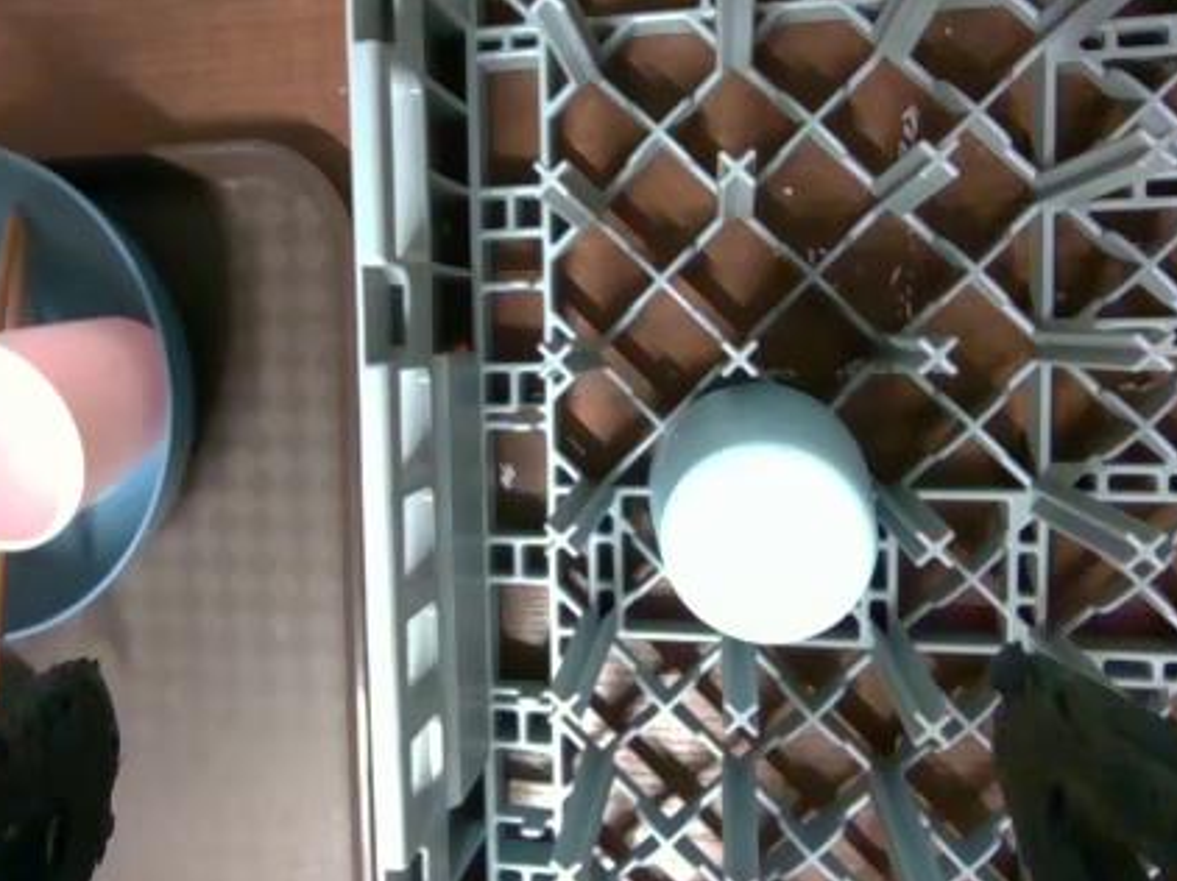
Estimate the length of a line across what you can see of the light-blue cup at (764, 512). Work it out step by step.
True size: about 5.9 cm
Edge pixels: (655, 526), (873, 499)
Size in the image = sqrt((873 - 655)^2 + (526 - 499)^2) = 220 px
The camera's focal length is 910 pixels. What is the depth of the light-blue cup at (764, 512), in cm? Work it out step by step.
Depth = focal length * true size / size in the image = 910 * 5.9 / 220 = 24.4 cm
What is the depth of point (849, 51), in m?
0.324
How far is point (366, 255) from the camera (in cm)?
27.2
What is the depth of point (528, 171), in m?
0.353
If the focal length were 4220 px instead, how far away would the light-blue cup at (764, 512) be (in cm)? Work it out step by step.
Depth = focal length * true size / size in the image = 4220 * 5.9 / 220 = 113.2 cm
